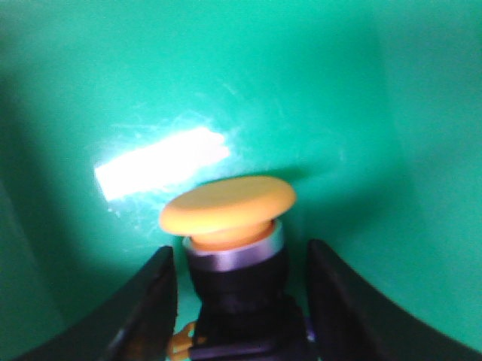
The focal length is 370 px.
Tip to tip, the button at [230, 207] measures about 0.038 m.
